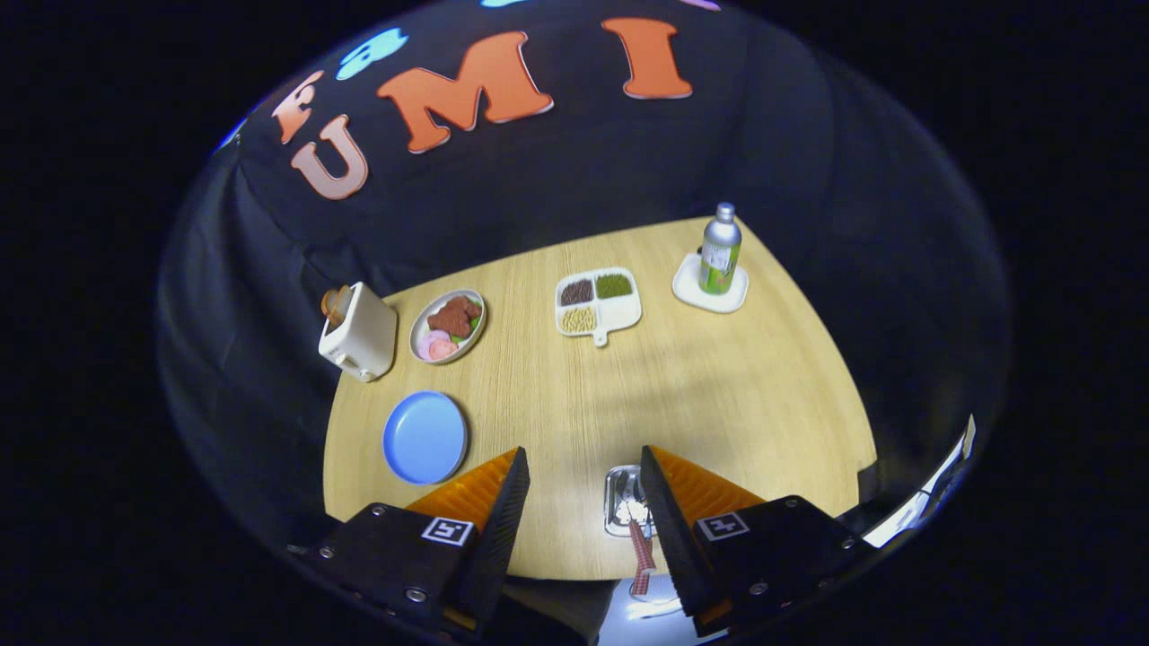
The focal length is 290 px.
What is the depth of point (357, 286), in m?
0.55
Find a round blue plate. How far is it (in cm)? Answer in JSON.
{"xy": [425, 432], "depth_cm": 45.4}
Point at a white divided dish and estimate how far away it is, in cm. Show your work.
Location: (616, 310)
Edges: (554, 316), (639, 300)
Size in pixels = √((639 - 554)² + (316 - 300)²) = 86 px
True size ≈ 15.8 cm
Depth = focal length × true size / size in pixels = 290 × 15.8 / 86 = 53.3 cm
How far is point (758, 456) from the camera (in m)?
0.31
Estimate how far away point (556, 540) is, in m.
0.31
